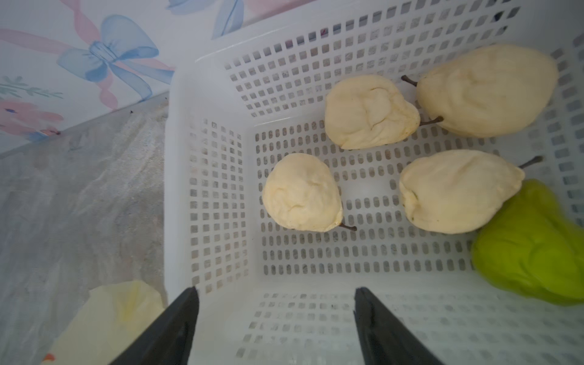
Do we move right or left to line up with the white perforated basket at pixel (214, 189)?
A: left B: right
A: left
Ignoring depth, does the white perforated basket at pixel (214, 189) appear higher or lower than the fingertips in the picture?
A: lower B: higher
B: higher
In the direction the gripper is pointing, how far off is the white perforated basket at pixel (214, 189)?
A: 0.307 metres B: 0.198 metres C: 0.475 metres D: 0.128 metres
D: 0.128 metres
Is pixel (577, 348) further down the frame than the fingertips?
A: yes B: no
A: yes
